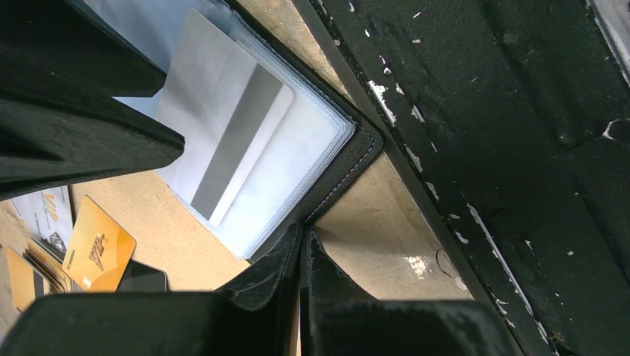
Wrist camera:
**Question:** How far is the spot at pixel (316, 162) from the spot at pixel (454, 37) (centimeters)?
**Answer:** The distance is about 6cm.

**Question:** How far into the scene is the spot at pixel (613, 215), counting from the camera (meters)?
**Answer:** Close to 0.09m.

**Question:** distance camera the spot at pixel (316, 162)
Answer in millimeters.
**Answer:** 124mm.

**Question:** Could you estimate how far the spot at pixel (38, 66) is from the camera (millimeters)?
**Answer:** It's about 80mm away.

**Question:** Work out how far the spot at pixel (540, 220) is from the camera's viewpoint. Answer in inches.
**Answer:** 4in or so.

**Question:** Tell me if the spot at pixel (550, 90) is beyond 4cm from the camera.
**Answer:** Yep

